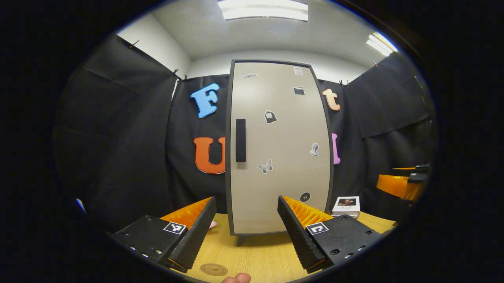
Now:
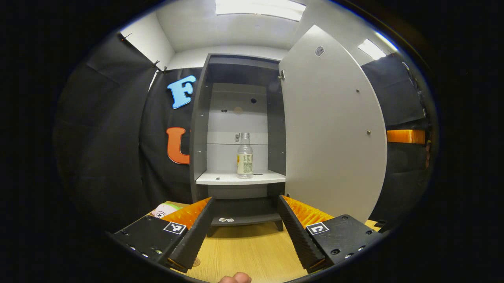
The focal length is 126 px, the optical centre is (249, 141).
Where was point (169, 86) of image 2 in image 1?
[192, 95]
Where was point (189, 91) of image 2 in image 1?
[214, 99]
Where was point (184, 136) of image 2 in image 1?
[212, 145]
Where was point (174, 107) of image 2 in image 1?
[199, 116]
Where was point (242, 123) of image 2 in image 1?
hidden
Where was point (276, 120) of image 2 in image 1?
hidden
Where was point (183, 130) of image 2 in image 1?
[211, 140]
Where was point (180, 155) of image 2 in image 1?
[210, 165]
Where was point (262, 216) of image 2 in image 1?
hidden
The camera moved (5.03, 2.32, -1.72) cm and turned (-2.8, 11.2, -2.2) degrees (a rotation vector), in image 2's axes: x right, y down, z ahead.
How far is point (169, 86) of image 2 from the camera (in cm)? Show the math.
In image 1: (192, 95)
Lens distortion: too large to triangulate
Depth ≈ 92.0 cm
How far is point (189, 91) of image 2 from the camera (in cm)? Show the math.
In image 1: (214, 99)
Lens distortion: too large to triangulate
Depth ≈ 97.6 cm
